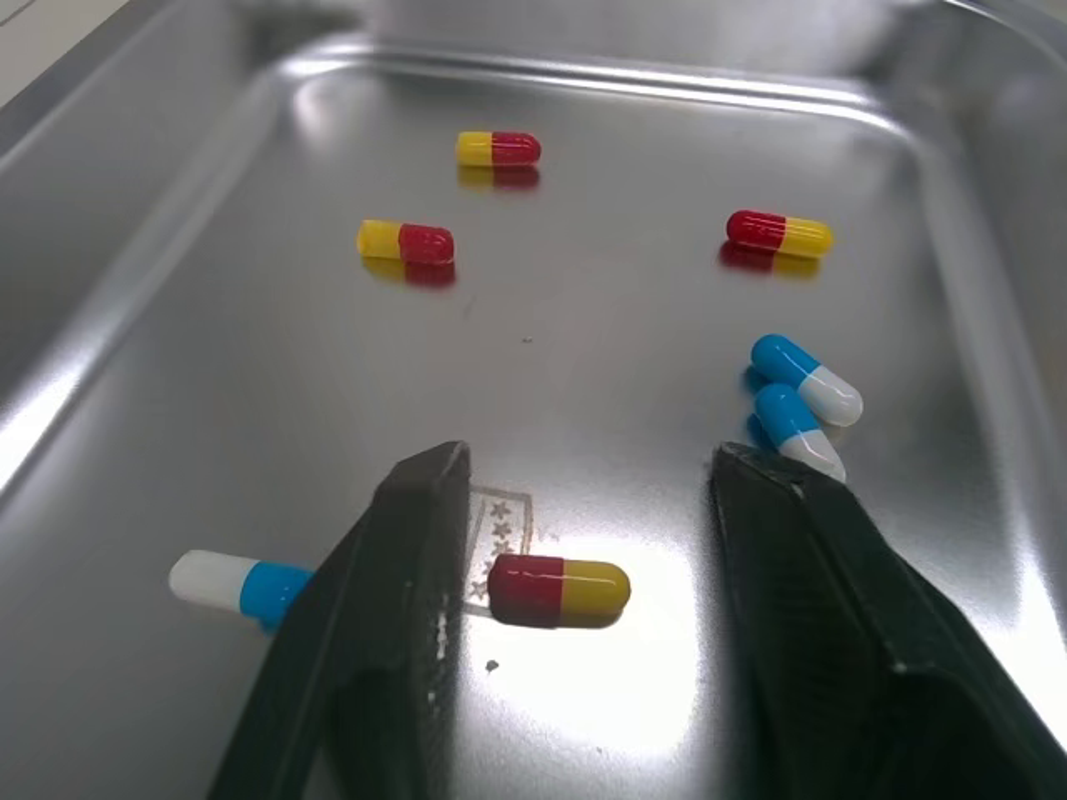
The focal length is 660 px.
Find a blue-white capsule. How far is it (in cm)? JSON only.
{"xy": [250, 587], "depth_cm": 9.4}
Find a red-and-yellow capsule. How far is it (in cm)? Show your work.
Position in the image: (536, 590)
Opposite edges: (488, 587), (630, 597)
Span in pixels = √((630 - 488)² + (597 - 587)²) = 142 px
Real span ≈ 2.0 cm
Depth = focal length × real span / span in pixels = 660 × 2.0 / 142 = 9.3 cm
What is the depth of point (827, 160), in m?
0.16
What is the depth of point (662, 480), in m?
0.11
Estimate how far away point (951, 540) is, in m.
0.10
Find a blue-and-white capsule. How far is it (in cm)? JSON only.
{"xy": [779, 359], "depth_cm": 11.3}
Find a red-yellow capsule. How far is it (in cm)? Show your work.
Position in the image: (479, 149)
Opposite edges: (455, 149), (541, 149)
Span in pixels = 541 - 455 = 86 px
Real span ≈ 2.0 cm
Depth = focal length × real span / span in pixels = 660 × 2.0 / 86 = 15.3 cm
